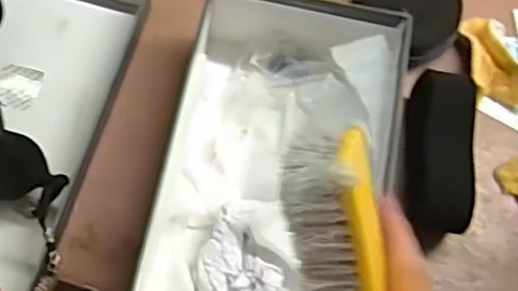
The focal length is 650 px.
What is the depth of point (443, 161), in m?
0.490
